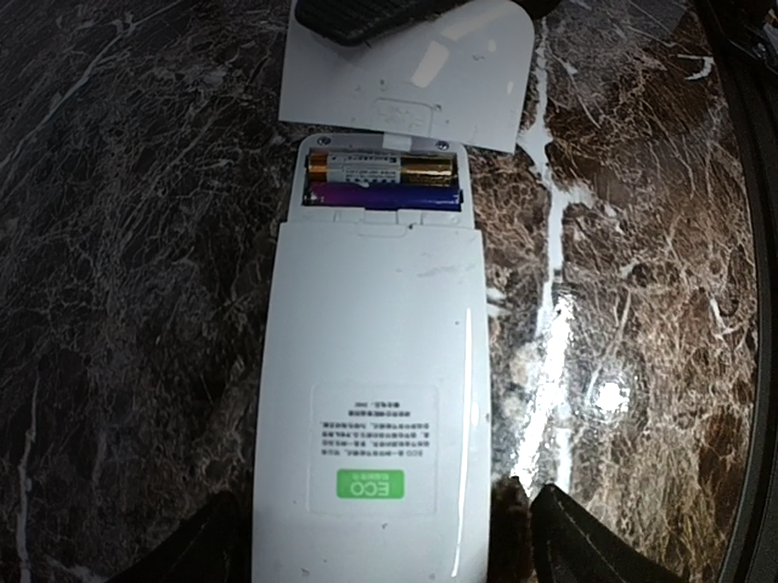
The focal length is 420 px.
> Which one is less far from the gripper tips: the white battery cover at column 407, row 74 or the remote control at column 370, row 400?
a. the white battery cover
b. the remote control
b. the remote control
